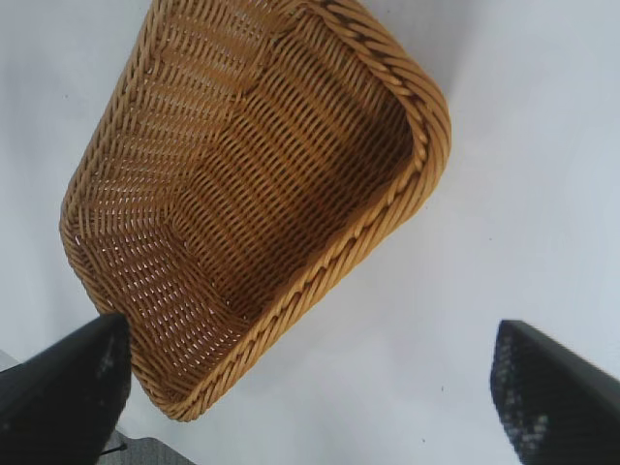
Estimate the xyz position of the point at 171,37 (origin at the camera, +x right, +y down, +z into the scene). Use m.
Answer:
(-0.084, -0.109, 0.296)

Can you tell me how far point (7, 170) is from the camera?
57.3 cm

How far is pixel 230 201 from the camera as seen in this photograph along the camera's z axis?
380 mm

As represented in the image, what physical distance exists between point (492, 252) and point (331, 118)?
0.130 metres

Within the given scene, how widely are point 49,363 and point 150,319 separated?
27.7 centimetres

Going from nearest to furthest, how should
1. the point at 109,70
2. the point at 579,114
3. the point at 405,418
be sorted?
the point at 579,114 < the point at 405,418 < the point at 109,70

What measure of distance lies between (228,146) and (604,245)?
252mm

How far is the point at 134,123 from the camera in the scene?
0.324m

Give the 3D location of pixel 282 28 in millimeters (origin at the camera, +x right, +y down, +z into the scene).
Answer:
(-20, -128, 331)

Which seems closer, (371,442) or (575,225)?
(575,225)

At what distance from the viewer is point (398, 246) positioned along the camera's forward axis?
31.6 centimetres

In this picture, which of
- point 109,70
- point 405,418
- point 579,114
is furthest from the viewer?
point 109,70

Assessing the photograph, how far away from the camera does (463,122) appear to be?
0.286 metres

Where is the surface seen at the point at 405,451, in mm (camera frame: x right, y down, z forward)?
(61, 153, 333)

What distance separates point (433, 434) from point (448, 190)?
0.157m

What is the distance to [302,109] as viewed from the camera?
0.336 metres

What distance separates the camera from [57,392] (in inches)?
3.51

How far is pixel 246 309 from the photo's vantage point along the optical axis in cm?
38.1

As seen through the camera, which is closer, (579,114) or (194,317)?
(579,114)

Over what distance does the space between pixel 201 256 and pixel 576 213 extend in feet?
0.882

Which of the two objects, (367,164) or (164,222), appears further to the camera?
(164,222)

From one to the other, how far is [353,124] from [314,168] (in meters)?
0.041

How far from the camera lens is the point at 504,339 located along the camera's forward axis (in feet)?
0.380
